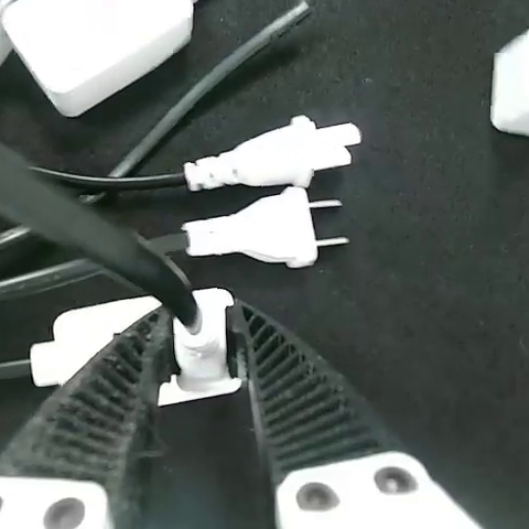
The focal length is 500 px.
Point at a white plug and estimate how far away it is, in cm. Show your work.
Location: (285, 154)
Edges: (220, 186), (357, 127)
Apparent size = √((357 - 220)² + (186 - 127)²) = 149 px
Actual size ≈ 4.5 cm
Depth = focal length · actual size / apparent size = 500 · 4.5 / 149 = 15.1 cm
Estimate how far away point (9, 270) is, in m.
0.144
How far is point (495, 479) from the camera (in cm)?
16.3
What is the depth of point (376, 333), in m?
0.160
